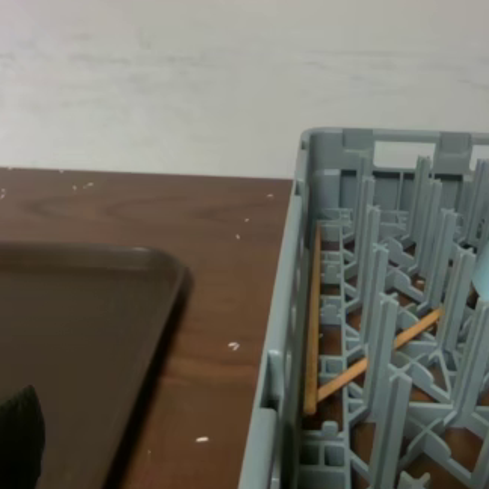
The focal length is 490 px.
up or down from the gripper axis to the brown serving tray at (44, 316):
down
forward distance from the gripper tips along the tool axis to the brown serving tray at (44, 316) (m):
0.248
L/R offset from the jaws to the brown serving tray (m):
left by 0.197
